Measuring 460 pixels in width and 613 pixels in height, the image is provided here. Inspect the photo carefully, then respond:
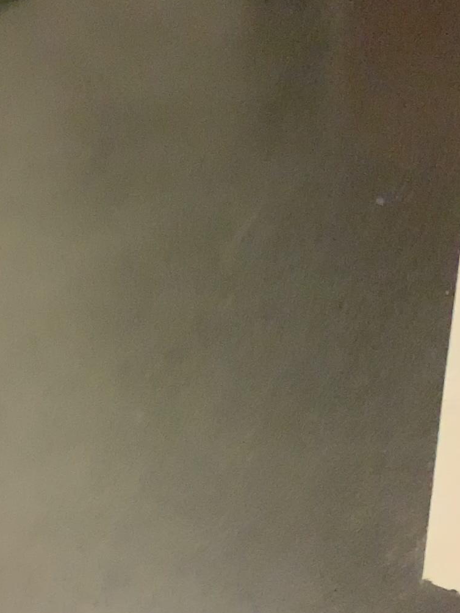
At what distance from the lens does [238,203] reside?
7.48ft

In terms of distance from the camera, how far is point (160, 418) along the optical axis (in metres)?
1.78

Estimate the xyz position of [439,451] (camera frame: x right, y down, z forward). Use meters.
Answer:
(0.28, 0.19, 1.31)

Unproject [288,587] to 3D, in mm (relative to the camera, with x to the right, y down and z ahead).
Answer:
(89, 429, 1502)

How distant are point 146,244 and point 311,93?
75 cm

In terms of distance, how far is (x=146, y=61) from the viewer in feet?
9.30

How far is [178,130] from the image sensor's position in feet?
8.33

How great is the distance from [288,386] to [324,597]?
0.45 m

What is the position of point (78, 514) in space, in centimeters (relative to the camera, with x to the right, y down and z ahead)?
(-25, 35, 163)

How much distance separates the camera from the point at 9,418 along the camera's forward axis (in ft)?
5.90

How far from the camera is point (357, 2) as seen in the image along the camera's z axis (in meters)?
3.05

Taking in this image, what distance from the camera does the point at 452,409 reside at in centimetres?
125

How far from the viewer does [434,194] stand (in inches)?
89.0

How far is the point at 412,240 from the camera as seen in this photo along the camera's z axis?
2.14 m
